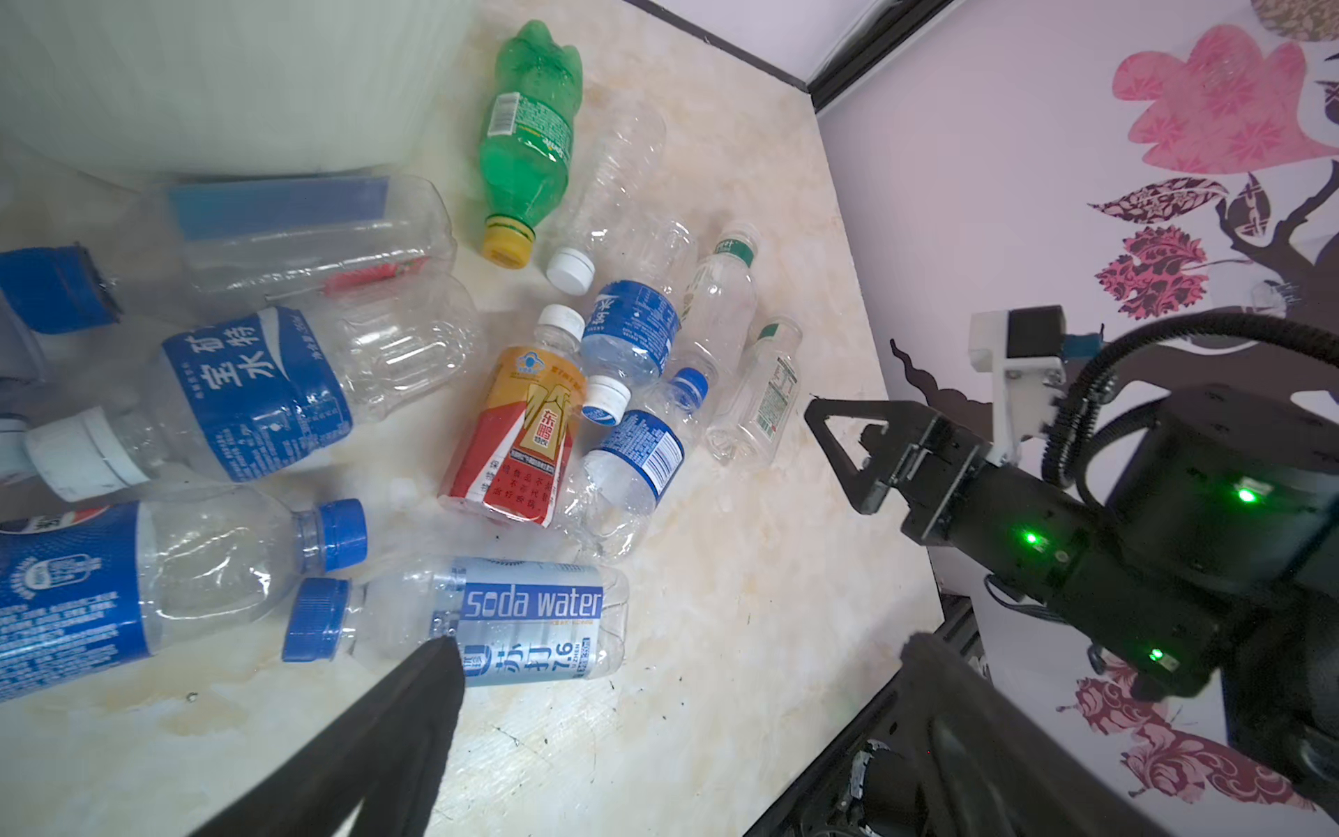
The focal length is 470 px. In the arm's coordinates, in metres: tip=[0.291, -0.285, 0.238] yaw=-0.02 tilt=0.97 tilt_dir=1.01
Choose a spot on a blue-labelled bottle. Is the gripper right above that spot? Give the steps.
Blue-labelled bottle: pixel (127, 579)
Going straight down, the gripper lands at: (455, 609)
Gap right in the image ≈ -0.109 m
Gap up in the image ≈ 0.015 m
Image right, in the arm's axes = (cos(yaw), sin(yaw)) = (cos(-0.02), sin(-0.02)) = (1.000, -0.020)
Image up, in the arm's axes = (-sin(yaw), cos(yaw)) = (0.020, 1.000)
Move = gap right × image right + gap up × image up = -0.109 × (1.000, -0.020) + 0.015 × (0.020, 1.000) = (-0.109, 0.017) m
New position = tip + move = (0.291, -0.285) + (-0.109, 0.017) = (0.182, -0.268) m
Distance to move = √((-0.109)² + 0.017²) = 0.110 m
Lined up (within 0.02 m)? 0.110 ≥ 0.02, so no
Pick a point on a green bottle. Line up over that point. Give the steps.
Green bottle: pixel (527, 132)
Going straight down, the gripper lands at: (455, 609)
Gap right in the image ≈ 0.004 m
Gap up in the image ≈ 0.264 m
Image right, in the arm's axes = (cos(yaw), sin(yaw)) = (cos(-0.02), sin(-0.02)) = (1.000, -0.020)
Image up, in the arm's axes = (-sin(yaw), cos(yaw)) = (0.020, 1.000)
Move = gap right × image right + gap up × image up = 0.004 × (1.000, -0.020) + 0.264 × (0.020, 1.000) = (0.009, 0.264) m
New position = tip + move = (0.291, -0.285) + (0.009, 0.264) = (0.300, -0.021) m
Distance to move = √(0.009² + 0.264²) = 0.264 m
Lined up before the move (within 0.02 m)? 0.264 ≥ 0.02, so no
